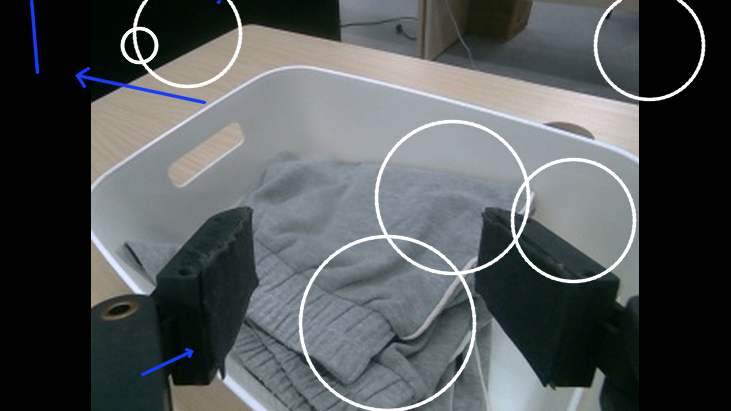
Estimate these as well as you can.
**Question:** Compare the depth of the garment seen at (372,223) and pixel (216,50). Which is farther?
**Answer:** Pixel (216,50)

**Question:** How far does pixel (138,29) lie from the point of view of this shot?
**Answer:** 836 millimetres

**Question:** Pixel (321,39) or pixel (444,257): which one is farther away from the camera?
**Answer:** Pixel (321,39)

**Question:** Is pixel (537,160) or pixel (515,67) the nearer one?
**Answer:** Pixel (537,160)

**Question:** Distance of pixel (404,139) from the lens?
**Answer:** 287 millimetres

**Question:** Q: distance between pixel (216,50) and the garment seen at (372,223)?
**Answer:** 467 millimetres

